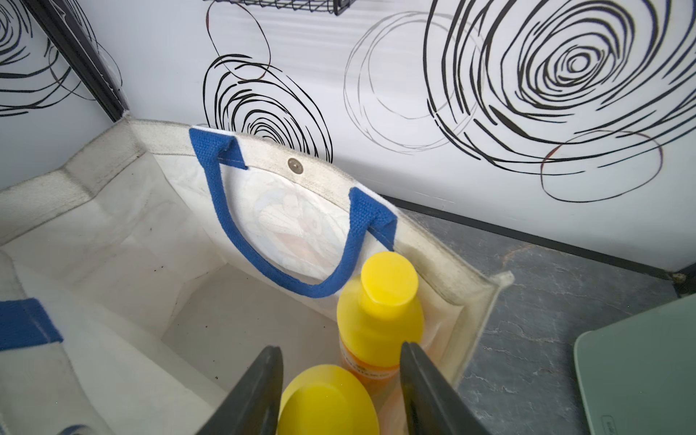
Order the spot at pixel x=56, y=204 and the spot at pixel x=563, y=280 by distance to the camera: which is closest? spot at pixel x=56, y=204
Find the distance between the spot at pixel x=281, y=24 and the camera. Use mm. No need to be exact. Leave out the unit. 371
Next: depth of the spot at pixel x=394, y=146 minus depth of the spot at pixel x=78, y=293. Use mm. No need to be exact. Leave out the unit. 232
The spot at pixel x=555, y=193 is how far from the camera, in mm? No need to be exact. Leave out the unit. 380
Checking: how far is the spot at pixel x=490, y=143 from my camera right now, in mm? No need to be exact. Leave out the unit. 370
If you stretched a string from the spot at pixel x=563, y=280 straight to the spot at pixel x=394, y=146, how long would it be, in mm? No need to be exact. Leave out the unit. 327
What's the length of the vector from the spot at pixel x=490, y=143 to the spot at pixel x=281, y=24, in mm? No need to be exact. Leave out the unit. 361
